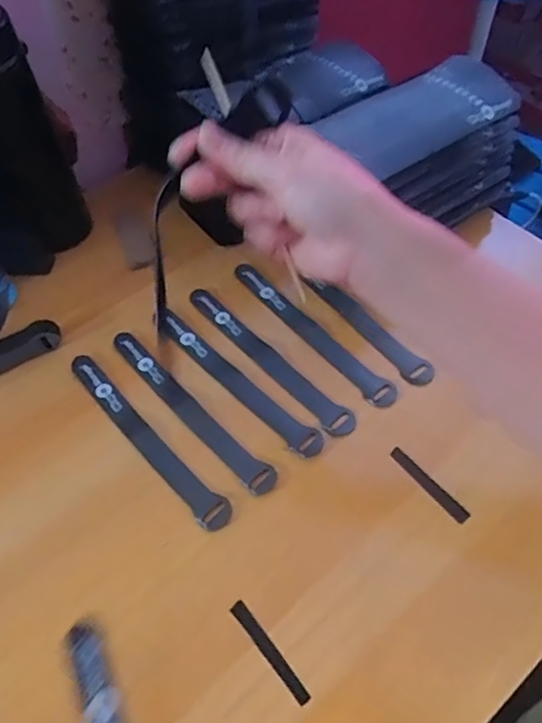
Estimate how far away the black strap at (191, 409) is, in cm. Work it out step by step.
Endpoints: (117, 335), (272, 490)
Physical size ≈ 17.8 cm
Size in pixels = √((272 − 117)² + (490 − 335)²) = 219 px
Focal length ≈ 570 px
Depth = focal length × physical size / size in pixels = 570 × 17.8 / 219 = 46.3 cm
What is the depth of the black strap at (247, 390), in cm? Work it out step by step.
Endpoints: (164, 325), (319, 452)
Physical size ≈ 16.7 cm
Size in pixels = √((319 − 164)² + (452 − 325)²) = 200 px
Depth = focal length × physical size / size in pixels = 570 × 16.7 / 200 = 47.6 cm
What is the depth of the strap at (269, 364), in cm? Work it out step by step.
Endpoints: (190, 296), (350, 431)
Physical size ≈ 18.1 cm
Size in pixels = √((350 − 190)² + (431 − 296)²) = 209 px
Depth = focal length × physical size / size in pixels = 570 × 18.1 / 209 = 49.4 cm
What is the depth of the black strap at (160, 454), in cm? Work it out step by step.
Endpoints: (72, 365), (226, 525)
Physical size ≈ 17.6 cm
Size in pixels = √((226 − 72)² + (525 − 365)²) = 222 px
Depth = focal length × physical size / size in pixels = 570 × 17.6 / 222 = 45.2 cm
